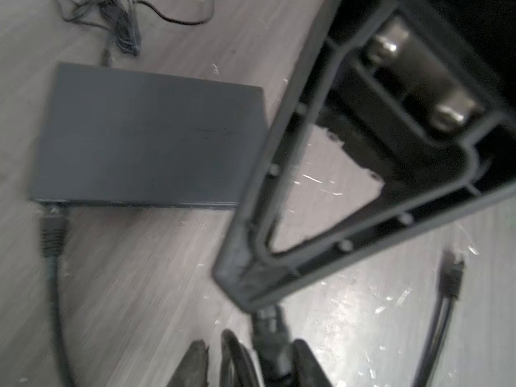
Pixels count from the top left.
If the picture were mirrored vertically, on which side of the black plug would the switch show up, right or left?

right

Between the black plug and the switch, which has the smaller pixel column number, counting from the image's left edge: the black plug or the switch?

the black plug

